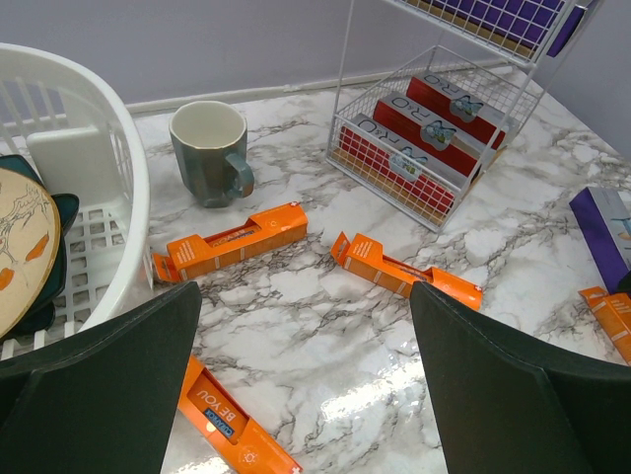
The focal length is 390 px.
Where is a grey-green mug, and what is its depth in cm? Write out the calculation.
Pixel: (209, 128)
Opposite edges: (204, 101), (218, 207)
Size in the image = √((218 - 204)² + (207 - 101)²) = 107 px
Real size ≈ 12.6 cm
Distance = focal length · real size / size in the image = 390 · 12.6 / 107 = 45.9 cm
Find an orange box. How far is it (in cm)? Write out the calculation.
Pixel: (270, 229)
Opposite edges: (226, 231), (237, 262)
Size in the image = √((237 - 226)² + (262 - 231)²) = 33 px
Real size ≈ 4.0 cm
Distance = focal length · real size / size in the image = 390 · 4.0 / 33 = 47.3 cm
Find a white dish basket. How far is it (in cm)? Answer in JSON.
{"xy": [64, 118], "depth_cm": 42.9}
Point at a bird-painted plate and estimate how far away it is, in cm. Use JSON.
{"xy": [30, 214], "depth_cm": 36.5}
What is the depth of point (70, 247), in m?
0.433
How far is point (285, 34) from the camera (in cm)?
61.5
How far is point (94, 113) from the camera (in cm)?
39.2
